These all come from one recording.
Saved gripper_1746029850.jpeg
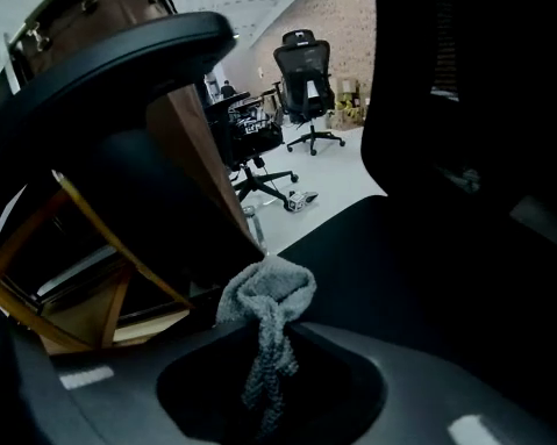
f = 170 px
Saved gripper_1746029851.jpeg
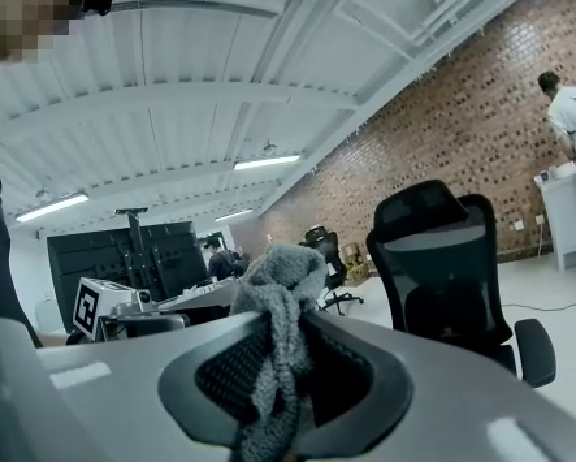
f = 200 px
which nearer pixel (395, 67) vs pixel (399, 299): pixel (399, 299)
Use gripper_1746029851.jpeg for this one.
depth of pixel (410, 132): 2.15 m
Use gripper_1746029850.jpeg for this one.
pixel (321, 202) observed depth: 1.18 m
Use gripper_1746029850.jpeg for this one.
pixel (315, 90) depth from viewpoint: 1.44 m
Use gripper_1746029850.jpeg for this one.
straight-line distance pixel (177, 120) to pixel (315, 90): 1.65 m
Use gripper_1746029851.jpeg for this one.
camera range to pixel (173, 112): 1.78 m
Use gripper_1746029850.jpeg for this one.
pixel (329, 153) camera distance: 1.78 m
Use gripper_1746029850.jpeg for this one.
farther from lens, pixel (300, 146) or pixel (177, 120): pixel (300, 146)
